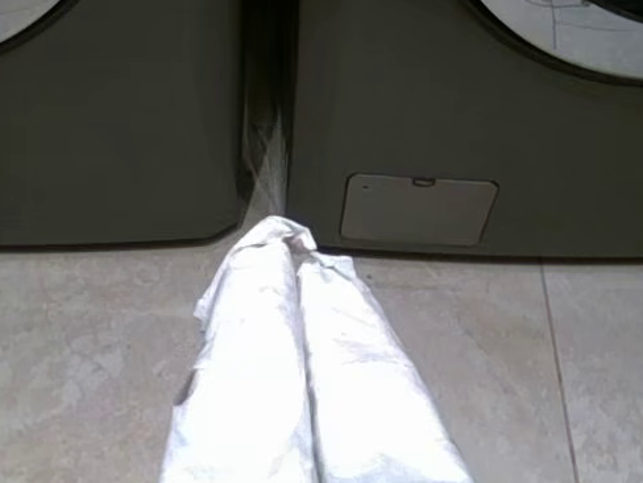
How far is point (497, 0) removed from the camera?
77.1cm

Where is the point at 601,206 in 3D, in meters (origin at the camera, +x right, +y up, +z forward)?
(0.309, 0.038, 1.008)

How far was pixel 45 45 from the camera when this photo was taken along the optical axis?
0.801 m

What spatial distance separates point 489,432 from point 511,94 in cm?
35.8

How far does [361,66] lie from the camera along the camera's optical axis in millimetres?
844

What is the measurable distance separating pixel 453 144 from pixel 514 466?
1.137 ft

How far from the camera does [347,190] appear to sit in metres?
0.985

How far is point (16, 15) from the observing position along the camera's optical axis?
0.756m

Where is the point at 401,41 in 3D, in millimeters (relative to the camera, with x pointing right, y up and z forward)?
(70, 183, 819)

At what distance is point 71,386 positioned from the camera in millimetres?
946

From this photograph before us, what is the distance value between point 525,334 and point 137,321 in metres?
0.458

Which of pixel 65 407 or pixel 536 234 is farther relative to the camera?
pixel 536 234

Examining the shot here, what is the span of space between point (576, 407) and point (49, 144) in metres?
0.647

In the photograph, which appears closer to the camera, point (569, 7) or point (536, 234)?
point (569, 7)

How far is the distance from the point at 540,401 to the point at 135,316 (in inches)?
18.77

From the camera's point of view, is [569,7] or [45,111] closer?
[569,7]

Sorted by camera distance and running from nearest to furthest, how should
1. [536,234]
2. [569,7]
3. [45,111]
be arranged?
[569,7] < [45,111] < [536,234]

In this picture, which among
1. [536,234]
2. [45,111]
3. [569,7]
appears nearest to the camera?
[569,7]

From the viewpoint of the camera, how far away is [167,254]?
3.511ft

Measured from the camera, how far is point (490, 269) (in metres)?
1.088

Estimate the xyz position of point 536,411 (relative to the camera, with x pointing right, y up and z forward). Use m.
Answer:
(0.235, -0.188, 0.968)

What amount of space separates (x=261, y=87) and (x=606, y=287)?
482 mm

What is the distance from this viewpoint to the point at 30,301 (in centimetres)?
101.3
